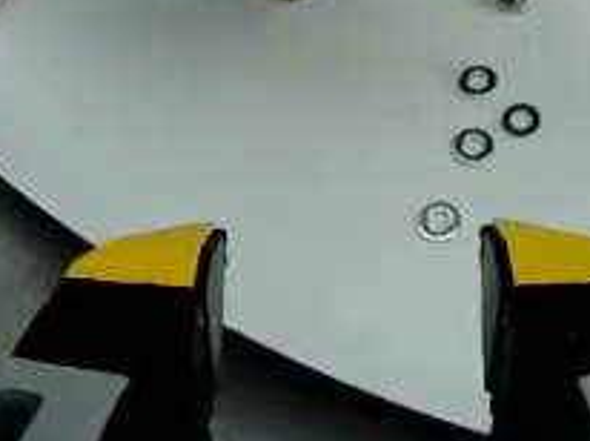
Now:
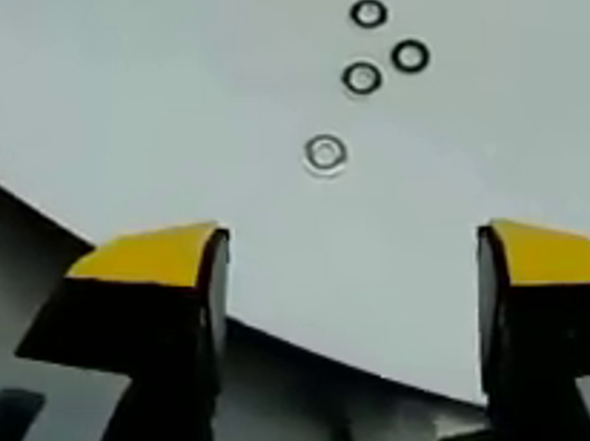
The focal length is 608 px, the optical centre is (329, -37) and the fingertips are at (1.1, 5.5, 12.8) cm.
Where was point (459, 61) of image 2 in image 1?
[570, 121]
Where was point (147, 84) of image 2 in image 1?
[260, 160]
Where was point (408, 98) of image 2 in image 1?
[520, 161]
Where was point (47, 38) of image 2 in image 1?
[160, 119]
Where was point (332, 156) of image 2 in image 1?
[446, 223]
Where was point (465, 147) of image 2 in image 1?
[578, 204]
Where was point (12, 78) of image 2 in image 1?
[126, 157]
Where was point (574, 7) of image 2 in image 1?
out of view
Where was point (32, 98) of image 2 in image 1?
[146, 176]
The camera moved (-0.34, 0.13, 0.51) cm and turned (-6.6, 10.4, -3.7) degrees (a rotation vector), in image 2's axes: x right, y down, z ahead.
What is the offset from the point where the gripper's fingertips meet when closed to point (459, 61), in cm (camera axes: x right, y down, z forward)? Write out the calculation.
Same point in image 1: (570, 121)
Lens distortion: too large to triangulate
Depth ≈ 28.9 cm
Right of the camera ≈ 6.4 cm
Down from the camera ≈ 4.8 cm
From the fingertips = (right, down, depth) − fingertips = (6.4, 4.8, 28.9) − (1.1, 5.5, 12.8) = (5.3, -0.7, 16.1) cm
Would closing now pinch that exact spot? no
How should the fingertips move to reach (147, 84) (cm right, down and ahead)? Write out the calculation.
Same point in image 1: (260, 160)
Lens distortion: small
With the camera's turn undone = (260, 160) rotated by (6.6, -10.4, 3.7) degrees = (138, 83)
Disparity in x = 138 − 147 = -9 px, too small to triangulate
Depth ≈ 29.1 cm
Right of the camera ≈ -9.1 cm
Down from the camera ≈ 6.1 cm
From the fingertips = (right, down, depth) − fingertips = (-9.1, 6.1, 29.1) − (1.1, 5.5, 12.8) = (-10.2, 0.6, 16.3) cm
Would closing now pinch that exact spot? no
